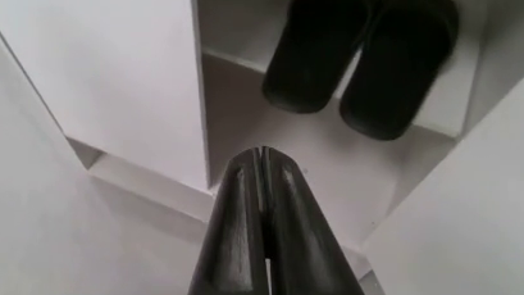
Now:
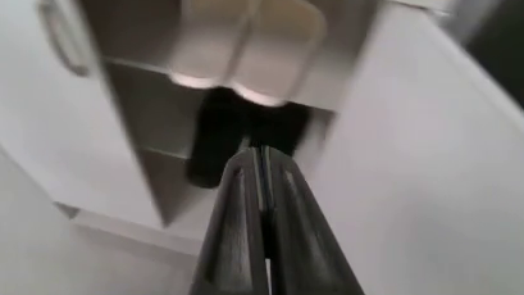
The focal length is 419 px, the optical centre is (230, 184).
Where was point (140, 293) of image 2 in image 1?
[162, 273]
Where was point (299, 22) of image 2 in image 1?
out of view
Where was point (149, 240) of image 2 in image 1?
[182, 208]
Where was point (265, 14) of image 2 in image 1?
out of view
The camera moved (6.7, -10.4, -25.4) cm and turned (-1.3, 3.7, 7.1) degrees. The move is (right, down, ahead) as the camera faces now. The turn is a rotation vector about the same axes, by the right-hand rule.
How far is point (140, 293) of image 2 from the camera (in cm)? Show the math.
Same point in image 1: (162, 273)
Lens distortion: small
With the camera's turn undone = (162, 273) rotated by (1.3, -3.7, -7.1) degrees = (145, 274)
Parallax in y = 274 - 293 = -19 px
Pixels from centre = 274 - 184 = 90 px
Depth = (focal length * move down - pixels from centre * move ahead) / parallax = (419 * (-10.4) - 90 * (-25.4)) / (-19) = (-4357.6 - (-2286)) / (-19) = -2071.6 / (-19) = 109.0 cm
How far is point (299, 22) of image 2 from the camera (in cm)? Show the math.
Same point in image 1: out of view, so can't triangulate
Depth ≈ 53.4 cm
